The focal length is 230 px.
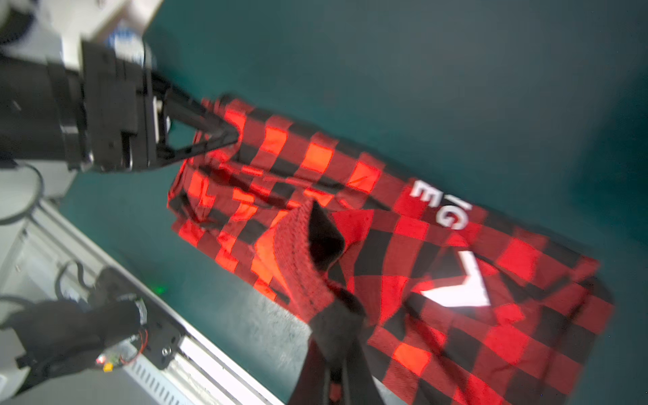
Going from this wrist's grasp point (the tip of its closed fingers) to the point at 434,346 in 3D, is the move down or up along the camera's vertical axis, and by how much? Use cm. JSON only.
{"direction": "down", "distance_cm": 13.5}

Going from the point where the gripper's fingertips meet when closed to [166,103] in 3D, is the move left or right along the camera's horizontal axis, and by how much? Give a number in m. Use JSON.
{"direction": "left", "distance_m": 0.115}

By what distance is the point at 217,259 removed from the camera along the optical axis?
0.376 m

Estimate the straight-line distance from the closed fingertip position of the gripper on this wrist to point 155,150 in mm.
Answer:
163

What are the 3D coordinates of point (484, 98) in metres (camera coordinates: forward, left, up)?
(0.327, -0.225, 0.134)

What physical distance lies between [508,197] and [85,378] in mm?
755

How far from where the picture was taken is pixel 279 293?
0.345 meters

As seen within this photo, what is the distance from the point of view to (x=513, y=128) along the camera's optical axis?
316 mm

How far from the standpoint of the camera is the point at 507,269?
298 millimetres

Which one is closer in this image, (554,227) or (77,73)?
(77,73)

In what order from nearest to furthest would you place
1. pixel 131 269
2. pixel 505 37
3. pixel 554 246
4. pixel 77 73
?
pixel 77 73 → pixel 554 246 → pixel 505 37 → pixel 131 269

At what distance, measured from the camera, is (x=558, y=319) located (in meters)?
0.285

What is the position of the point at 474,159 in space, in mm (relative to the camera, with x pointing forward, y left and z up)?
(323, -207, 50)

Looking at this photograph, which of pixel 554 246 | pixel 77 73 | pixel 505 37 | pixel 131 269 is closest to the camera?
pixel 77 73

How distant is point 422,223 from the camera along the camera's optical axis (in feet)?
1.035

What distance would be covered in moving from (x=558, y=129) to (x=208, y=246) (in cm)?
54.1

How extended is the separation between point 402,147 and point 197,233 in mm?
362

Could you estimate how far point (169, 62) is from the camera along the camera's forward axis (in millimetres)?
445

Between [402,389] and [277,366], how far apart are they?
184 millimetres

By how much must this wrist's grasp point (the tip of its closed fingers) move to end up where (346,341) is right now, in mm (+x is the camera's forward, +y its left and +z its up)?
(-23, -7, 8)

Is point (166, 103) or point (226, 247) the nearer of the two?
point (166, 103)

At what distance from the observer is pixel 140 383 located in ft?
1.273

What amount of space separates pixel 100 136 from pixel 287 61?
1.056 feet

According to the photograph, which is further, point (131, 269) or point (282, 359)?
point (131, 269)

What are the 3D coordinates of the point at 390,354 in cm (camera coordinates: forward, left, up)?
(30.3, -8.3, -19.6)

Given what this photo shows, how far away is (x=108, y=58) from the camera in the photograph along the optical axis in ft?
0.455

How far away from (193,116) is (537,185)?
0.410 m
